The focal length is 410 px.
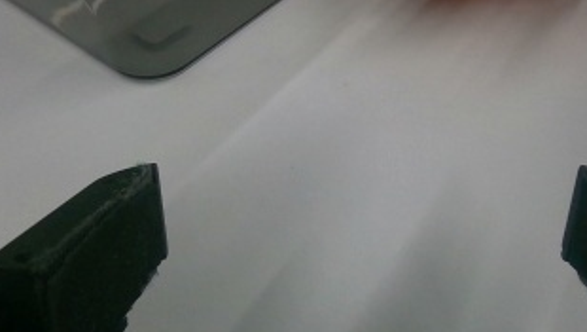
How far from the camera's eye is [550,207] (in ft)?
0.512

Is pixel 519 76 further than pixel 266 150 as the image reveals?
Yes

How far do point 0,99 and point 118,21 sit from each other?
0.204ft

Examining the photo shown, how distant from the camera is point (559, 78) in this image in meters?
0.196

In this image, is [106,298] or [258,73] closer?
[106,298]

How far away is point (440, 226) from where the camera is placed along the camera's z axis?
151 mm

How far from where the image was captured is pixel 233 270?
0.142m

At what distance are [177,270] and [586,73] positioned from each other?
0.706 ft

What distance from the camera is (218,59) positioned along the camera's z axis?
0.196 meters

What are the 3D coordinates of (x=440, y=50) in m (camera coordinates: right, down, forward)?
(0.076, -0.060, 0.205)

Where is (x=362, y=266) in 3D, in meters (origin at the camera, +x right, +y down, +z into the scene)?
(0.024, 0.035, 0.143)

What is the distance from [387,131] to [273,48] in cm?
7.1

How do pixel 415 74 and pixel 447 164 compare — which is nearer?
pixel 447 164

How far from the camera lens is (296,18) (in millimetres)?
215

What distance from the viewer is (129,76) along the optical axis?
0.190 metres

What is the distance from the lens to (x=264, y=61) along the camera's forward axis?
0.197 m

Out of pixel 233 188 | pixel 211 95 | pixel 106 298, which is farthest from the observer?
pixel 211 95

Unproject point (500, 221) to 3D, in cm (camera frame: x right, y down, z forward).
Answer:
(8.0, 2.1, 15.3)

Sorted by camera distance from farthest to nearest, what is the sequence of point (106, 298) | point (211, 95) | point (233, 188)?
point (211, 95) → point (233, 188) → point (106, 298)

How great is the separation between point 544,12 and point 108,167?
0.243m

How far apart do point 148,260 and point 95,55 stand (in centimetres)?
14.6

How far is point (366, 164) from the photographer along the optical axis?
0.166m

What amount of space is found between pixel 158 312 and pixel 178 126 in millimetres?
74
